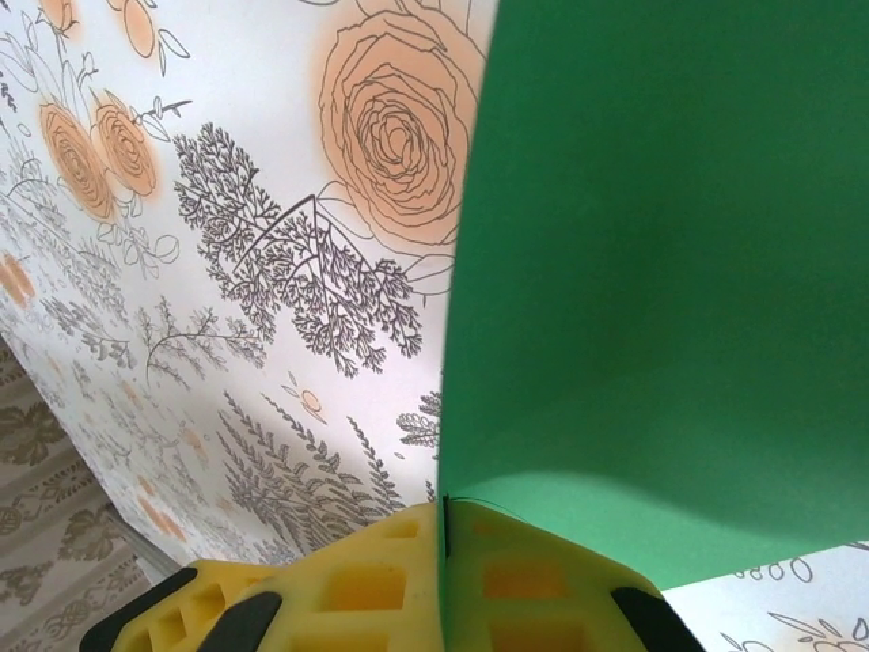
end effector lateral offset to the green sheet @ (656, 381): 32 mm right
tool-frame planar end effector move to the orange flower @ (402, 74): 7 mm left and 72 mm up
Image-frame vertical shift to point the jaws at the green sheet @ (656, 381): up
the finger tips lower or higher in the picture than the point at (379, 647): higher
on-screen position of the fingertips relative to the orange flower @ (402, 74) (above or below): below
